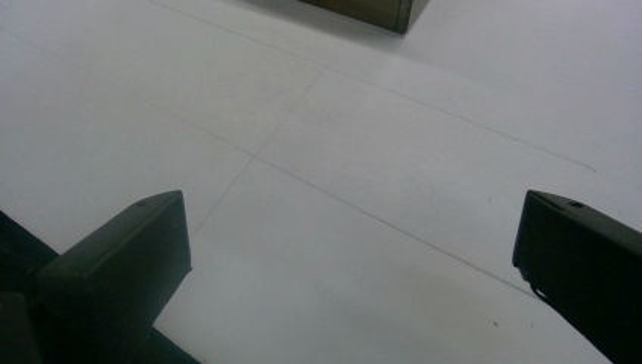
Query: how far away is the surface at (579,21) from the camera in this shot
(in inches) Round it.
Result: 10
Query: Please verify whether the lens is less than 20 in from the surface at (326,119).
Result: Yep.
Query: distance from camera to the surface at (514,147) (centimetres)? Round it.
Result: 21
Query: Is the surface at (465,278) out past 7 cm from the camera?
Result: Yep.
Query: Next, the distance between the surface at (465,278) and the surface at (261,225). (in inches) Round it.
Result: 5
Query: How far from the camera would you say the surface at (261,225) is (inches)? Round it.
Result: 8
